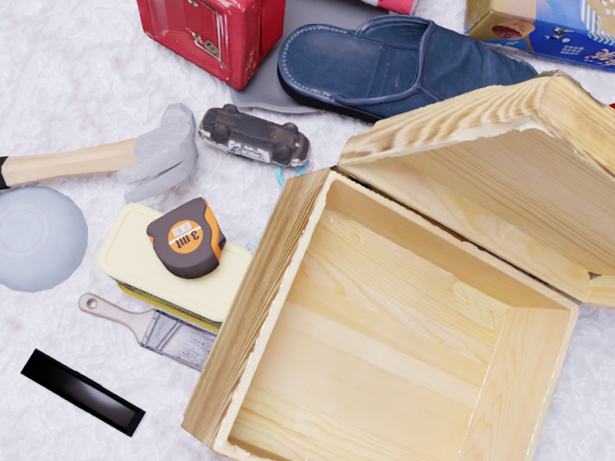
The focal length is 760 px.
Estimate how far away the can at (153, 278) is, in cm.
69.0
